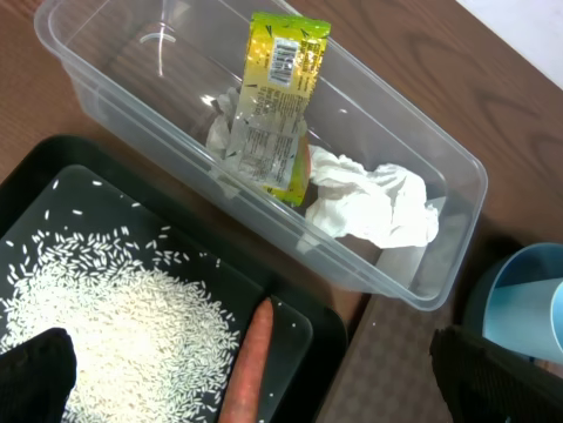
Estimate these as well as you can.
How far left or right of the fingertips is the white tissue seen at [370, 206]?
Right by 0.096 m
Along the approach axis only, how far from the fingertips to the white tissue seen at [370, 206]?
0.208 m
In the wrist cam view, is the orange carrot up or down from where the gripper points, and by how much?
Down by 0.177 m
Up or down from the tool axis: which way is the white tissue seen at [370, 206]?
Down
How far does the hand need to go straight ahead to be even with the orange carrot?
0.118 m
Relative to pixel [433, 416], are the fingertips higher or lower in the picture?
Higher
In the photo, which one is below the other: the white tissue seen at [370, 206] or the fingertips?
The fingertips
